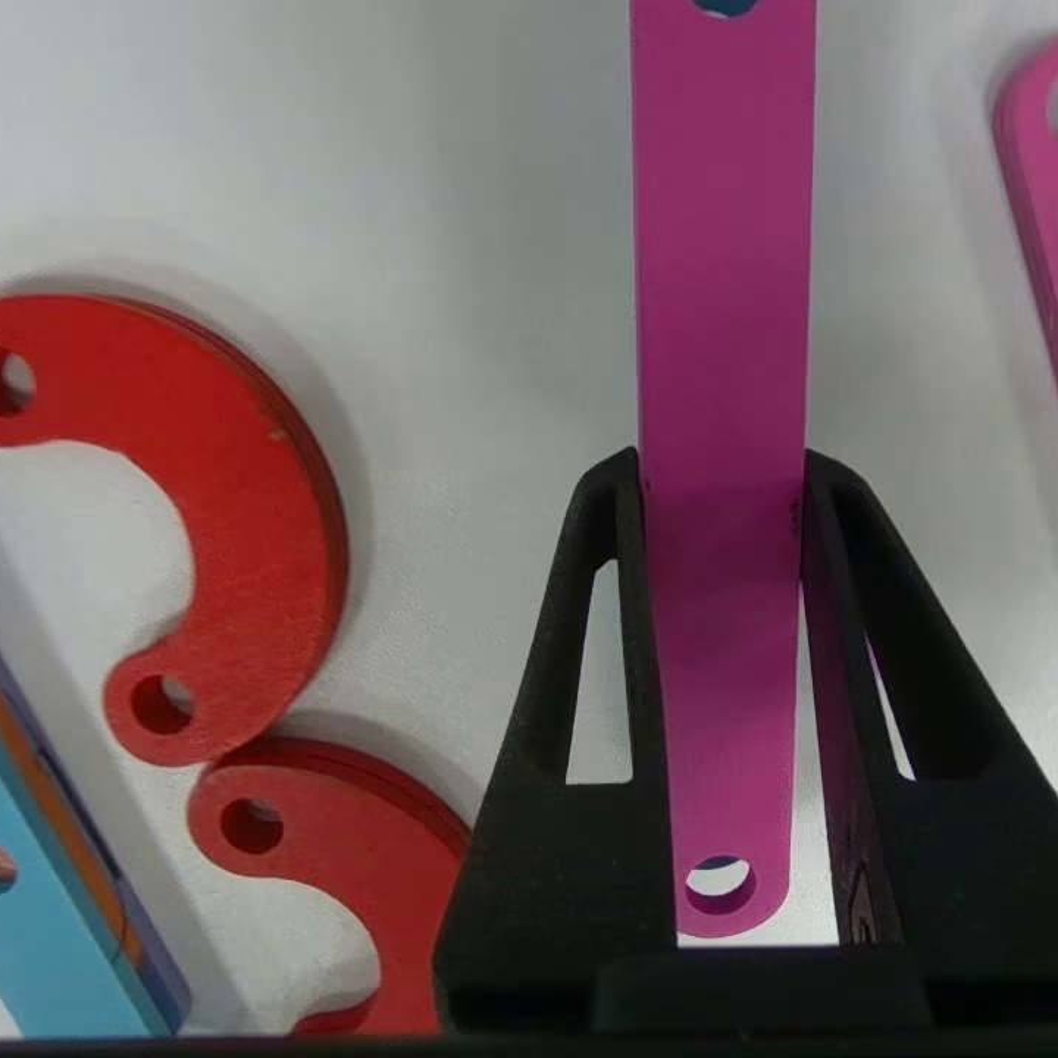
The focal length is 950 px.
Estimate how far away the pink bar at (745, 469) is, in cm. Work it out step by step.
Actual size ≈ 2.0 cm
Endpoints: (639, 469), (804, 469)
Apparent size = 804 - 639 = 165 px
Depth = focal length × actual size / apparent size = 950 × 2.0 / 165 = 11.5 cm
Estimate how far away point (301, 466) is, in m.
0.130
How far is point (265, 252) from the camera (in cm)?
13.0
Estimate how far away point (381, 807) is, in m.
0.142
